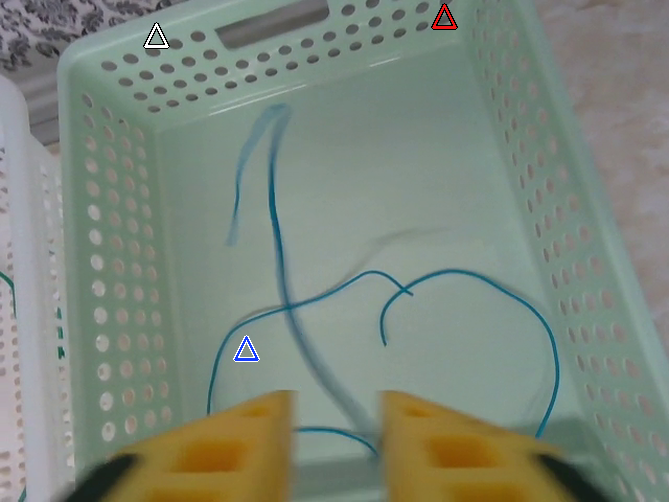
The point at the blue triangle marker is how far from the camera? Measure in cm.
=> 26.7 cm.
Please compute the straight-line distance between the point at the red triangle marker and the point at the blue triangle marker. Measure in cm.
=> 25.1 cm.
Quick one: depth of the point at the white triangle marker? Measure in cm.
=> 23.5 cm.
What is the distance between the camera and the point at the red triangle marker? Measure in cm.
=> 26.4 cm.
